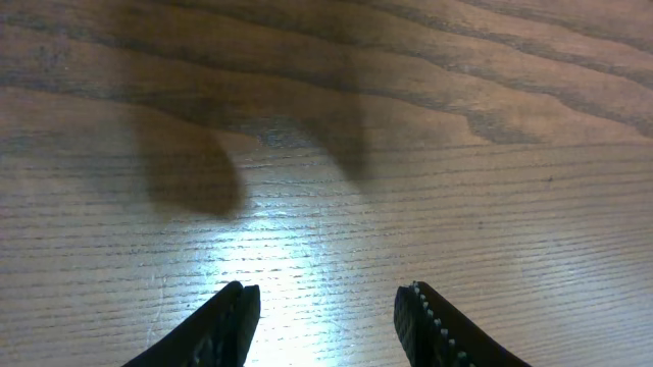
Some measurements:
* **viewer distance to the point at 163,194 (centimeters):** 10.7
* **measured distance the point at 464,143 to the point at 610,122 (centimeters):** 7.7
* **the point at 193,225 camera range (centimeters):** 11.3
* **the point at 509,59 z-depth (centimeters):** 12.5
